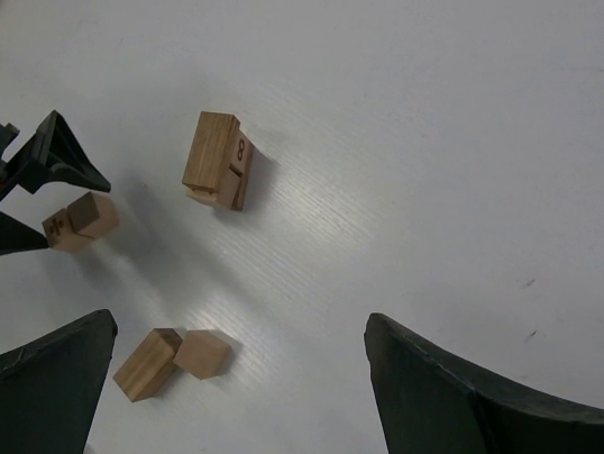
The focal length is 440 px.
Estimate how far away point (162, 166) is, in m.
0.419
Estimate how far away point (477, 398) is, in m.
0.078
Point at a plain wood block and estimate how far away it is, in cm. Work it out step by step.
Position in the image: (148, 365)
Endpoints: (126, 393), (176, 335)
Size in the image = sqrt((176 - 126)**2 + (393 - 335)**2) = 77 px
Real size ~ 6.4 cm
Depth = focal length * real size / size in the image = 440 * 6.4 / 77 = 36.6 cm
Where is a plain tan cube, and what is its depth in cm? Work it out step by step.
Position in the image: (61, 236)
Endpoints: (50, 218), (77, 251)
Size in the image = sqrt((77 - 50)**2 + (251 - 218)**2) = 43 px
Real size ~ 4.0 cm
Depth = focal length * real size / size in the image = 440 * 4.0 / 43 = 40.9 cm
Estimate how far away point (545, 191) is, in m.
0.310
